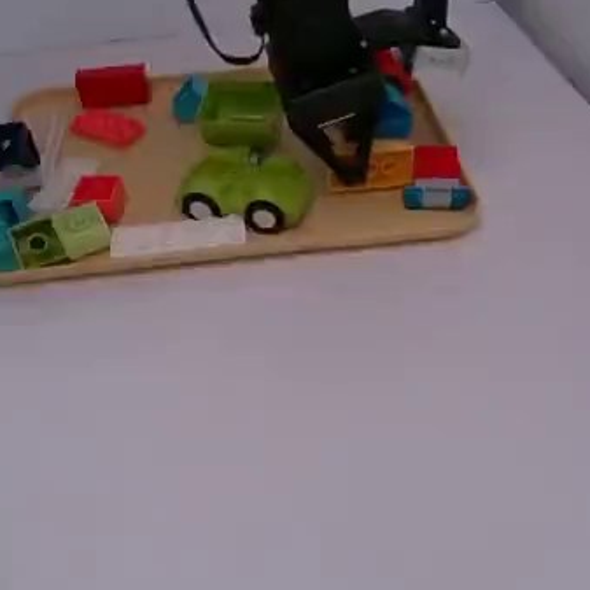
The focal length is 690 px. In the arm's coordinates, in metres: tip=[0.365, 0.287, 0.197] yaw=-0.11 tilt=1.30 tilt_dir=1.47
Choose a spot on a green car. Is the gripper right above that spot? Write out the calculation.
Green car: pixel (266, 189)
Where the gripper would land: below the image
Error right in the image ≈ -0.028 m
Error up in the image ≈ 0.362 m
Image right, in the arm's axes = (cos(yaw), sin(yaw)) = (cos(-0.11), sin(-0.11)) = (0.994, -0.110)
Image up, in the arm's axes = (-sin(yaw), cos(yaw)) = (0.110, 0.994)
Move = error right × image right + error up × image up = -0.028 × (0.994, -0.110) + 0.362 × (0.110, 0.994) = (0.012, 0.363) m
New position = tip + move = (0.365, 0.287) + (0.012, 0.363) = (0.377, 0.650) m
Length of the move = √(0.012² + 0.363²) = 0.363 m
Lined up (within 0.02 m)? 0.363 ≥ 0.02, so no
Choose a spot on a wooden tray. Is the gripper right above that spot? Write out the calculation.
Wooden tray: pixel (345, 221)
Where the gripper would land: below the image
Error right in the image ≈ 0.028 m
Error up in the image ≈ 0.358 m
Image right, in the arm's axes = (cos(yaw), sin(yaw)) = (cos(-0.11), sin(-0.11)) = (0.994, -0.110)
Image up, in the arm's axes = (-sin(yaw), cos(yaw)) = (0.110, 0.994)
Move = error right × image right + error up × image up = 0.028 × (0.994, -0.110) + 0.358 × (0.110, 0.994) = (0.067, 0.353) m
New position = tip + move = (0.365, 0.287) + (0.067, 0.353) = (0.432, 0.640) m
Length of the move = √(0.067² + 0.353²) = 0.359 m
Lined up (within 0.02 m)? 0.359 ≥ 0.02, so no
